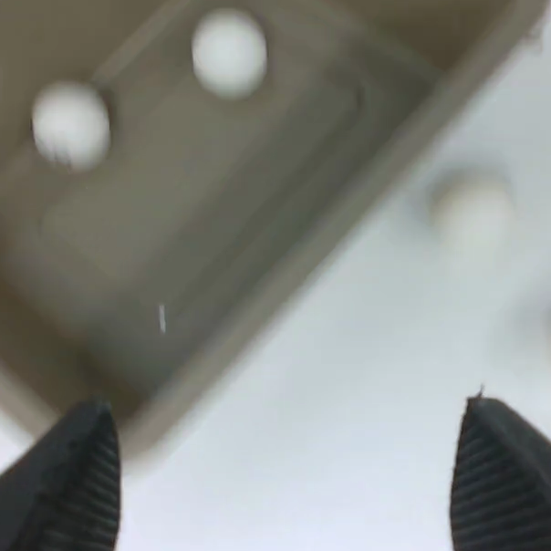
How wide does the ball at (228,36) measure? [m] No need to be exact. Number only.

0.04

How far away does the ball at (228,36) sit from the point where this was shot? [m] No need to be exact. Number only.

0.43

